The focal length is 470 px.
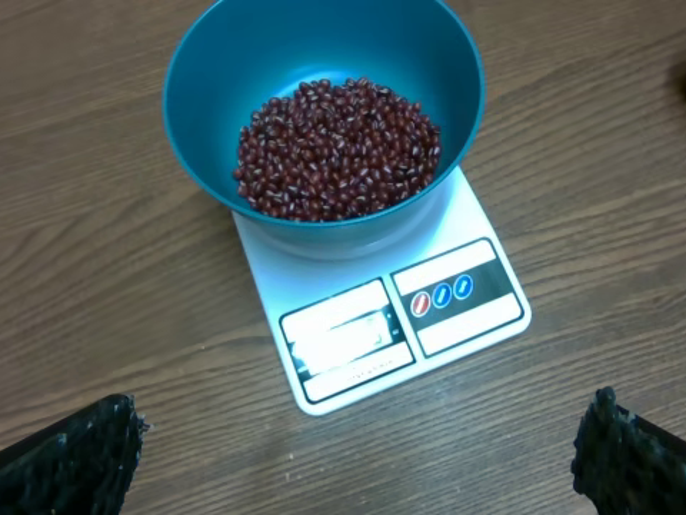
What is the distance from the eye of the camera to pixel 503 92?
0.35 m

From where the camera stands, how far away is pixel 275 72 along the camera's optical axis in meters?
0.31

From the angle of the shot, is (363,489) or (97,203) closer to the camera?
(363,489)

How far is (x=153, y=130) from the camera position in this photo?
0.36 meters

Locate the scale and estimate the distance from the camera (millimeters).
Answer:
[480, 245], 289 millimeters

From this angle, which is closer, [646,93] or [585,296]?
[585,296]

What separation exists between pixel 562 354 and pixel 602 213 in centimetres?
10.6

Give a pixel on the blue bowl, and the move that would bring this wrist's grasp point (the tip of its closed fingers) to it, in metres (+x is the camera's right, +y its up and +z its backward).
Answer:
(322,42), offset (-0.017, 0.175, -0.210)

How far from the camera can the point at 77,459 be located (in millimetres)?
78

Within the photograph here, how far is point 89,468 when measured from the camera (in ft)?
0.27

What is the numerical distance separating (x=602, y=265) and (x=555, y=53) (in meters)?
0.18

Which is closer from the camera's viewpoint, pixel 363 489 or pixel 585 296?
pixel 363 489

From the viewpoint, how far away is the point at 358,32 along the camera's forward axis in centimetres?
29.7

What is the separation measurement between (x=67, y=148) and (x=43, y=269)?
0.10 meters

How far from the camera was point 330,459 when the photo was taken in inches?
10.69

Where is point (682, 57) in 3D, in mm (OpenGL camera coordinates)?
(273, 160, -356)

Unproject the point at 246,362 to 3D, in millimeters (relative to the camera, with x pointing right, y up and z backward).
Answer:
(-60, -66, -296)

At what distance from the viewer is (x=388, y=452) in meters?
0.27

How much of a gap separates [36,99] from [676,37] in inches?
20.62
